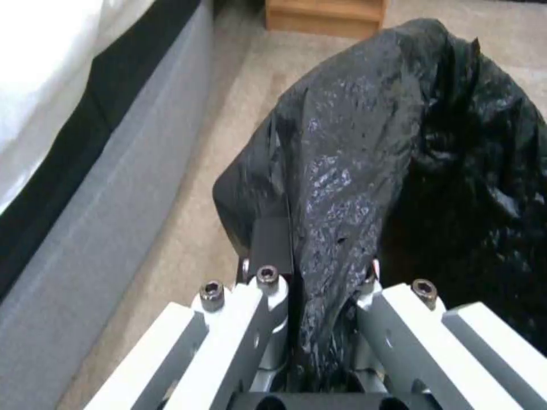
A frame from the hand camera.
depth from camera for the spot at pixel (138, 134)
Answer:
0.498 m
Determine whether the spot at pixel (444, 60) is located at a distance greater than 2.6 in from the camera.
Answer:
Yes
